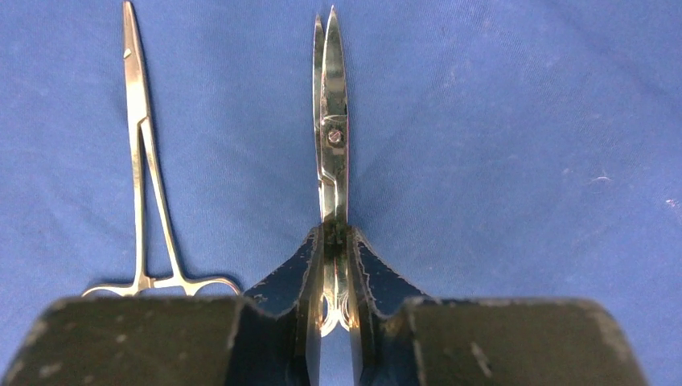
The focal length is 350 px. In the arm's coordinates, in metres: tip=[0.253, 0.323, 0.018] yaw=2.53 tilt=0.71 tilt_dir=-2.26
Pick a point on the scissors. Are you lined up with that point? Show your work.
Scissors: at (141, 126)
Going straight down, the gripper lands at: (335, 233)
Offset right in the image ~ -0.077 m
Offset up in the image ~ 0.045 m
Image right, in the arm's axes = (cos(yaw), sin(yaw)) = (cos(2.53), sin(2.53)) = (-0.819, 0.574)
Image up, in the arm's axes = (-sin(yaw), cos(yaw)) = (-0.574, -0.819)
Move = offset right * image right + offset up * image up = -0.077 * (-0.819, 0.574) + 0.045 * (-0.574, -0.819) = (0.037, -0.081) m
New position = tip + move = (0.253, 0.323) + (0.037, -0.081) = (0.290, 0.242) m
Distance to move = sqrt(0.037**2 + (-0.081)**2) = 0.089 m
Lined up (within 0.02 m)? 0.089 >= 0.02, so no
